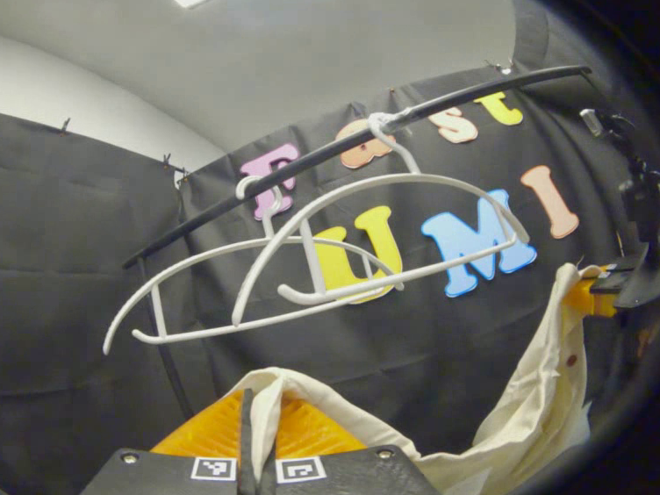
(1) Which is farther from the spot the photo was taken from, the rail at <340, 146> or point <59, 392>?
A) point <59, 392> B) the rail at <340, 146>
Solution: A) point <59, 392>
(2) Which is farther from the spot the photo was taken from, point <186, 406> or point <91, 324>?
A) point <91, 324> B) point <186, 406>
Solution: A) point <91, 324>
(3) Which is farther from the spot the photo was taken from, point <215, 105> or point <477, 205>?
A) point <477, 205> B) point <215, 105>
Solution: B) point <215, 105>
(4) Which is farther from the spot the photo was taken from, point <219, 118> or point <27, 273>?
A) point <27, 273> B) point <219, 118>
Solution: B) point <219, 118>
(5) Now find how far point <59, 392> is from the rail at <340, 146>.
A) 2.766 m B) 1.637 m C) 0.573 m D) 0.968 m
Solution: D) 0.968 m
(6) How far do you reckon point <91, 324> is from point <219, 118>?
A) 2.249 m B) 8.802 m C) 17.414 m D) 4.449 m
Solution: A) 2.249 m
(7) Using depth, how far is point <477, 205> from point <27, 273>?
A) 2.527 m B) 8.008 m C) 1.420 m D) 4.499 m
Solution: C) 1.420 m
